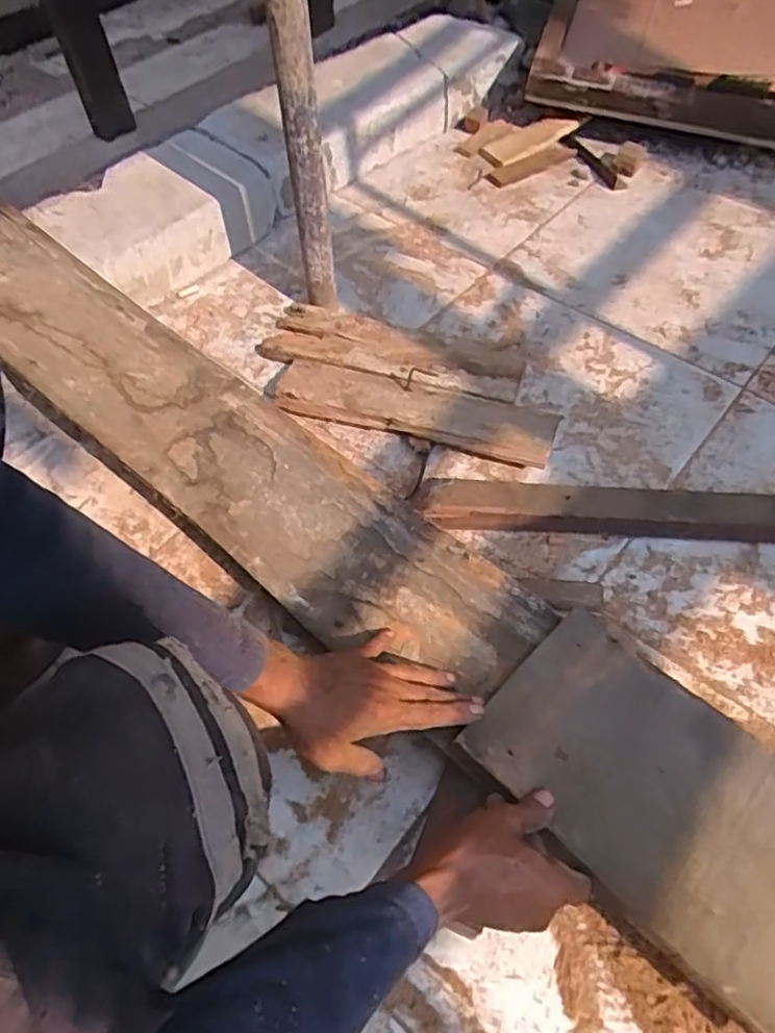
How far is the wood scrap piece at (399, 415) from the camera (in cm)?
83.7
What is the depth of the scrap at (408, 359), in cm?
90.4
